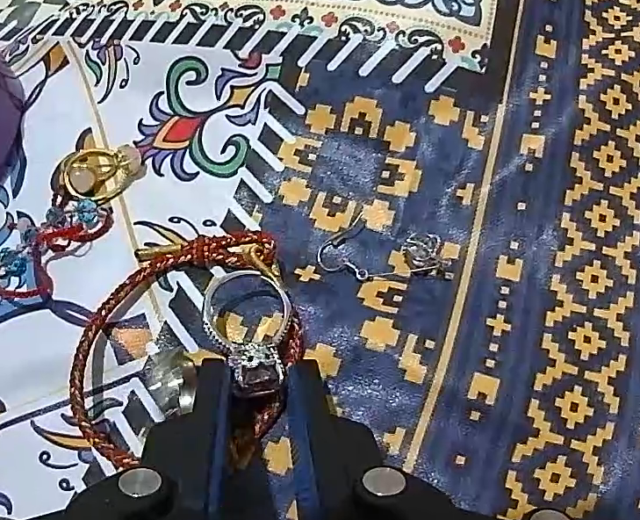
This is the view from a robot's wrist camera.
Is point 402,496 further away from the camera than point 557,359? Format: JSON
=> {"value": false}
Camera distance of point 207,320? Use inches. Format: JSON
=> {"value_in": 5.3}
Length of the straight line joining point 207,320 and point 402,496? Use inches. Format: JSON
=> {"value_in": 2.9}
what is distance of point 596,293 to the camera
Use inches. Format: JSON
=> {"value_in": 5.2}
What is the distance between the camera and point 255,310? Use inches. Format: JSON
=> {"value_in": 5.3}
